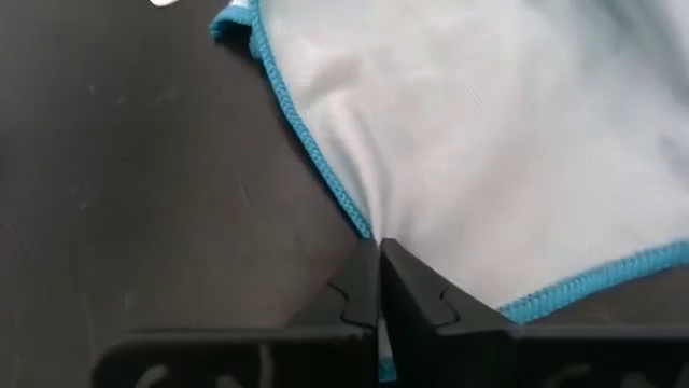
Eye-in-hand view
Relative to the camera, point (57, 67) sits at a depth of 119 mm.
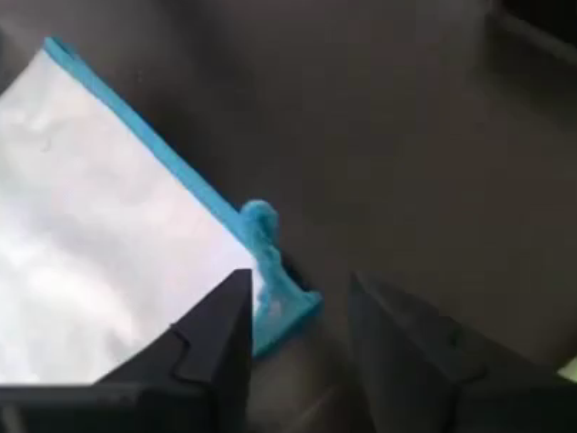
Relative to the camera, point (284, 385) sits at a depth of 137 mm.
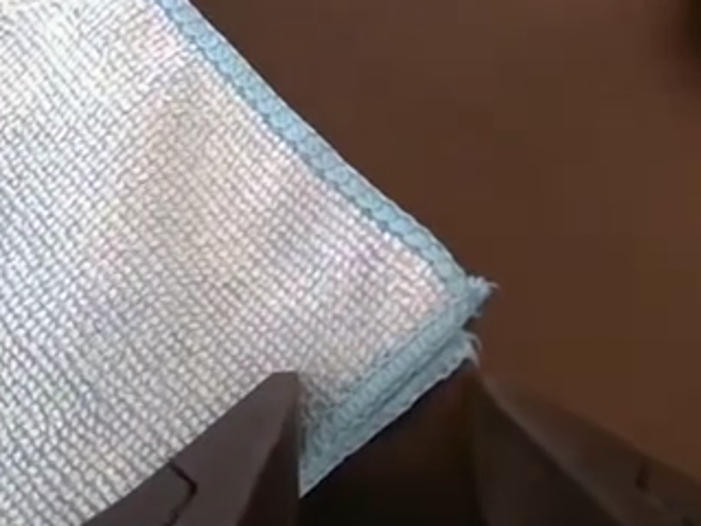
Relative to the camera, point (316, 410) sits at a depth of 106 mm.
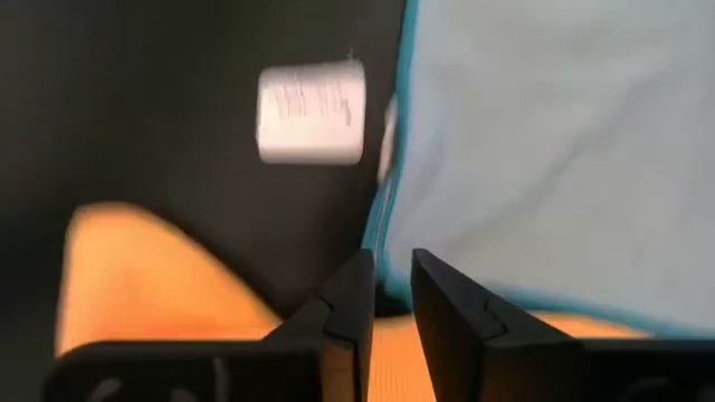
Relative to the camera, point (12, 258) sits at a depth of 163 mm.
